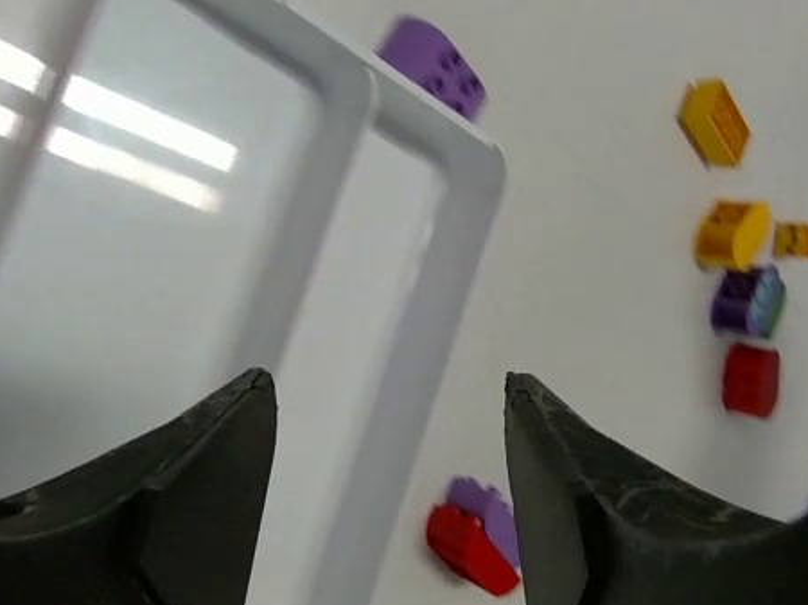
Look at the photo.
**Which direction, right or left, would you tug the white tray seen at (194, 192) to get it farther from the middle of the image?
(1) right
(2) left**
2

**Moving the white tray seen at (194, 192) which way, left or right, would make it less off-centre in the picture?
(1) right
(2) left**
1

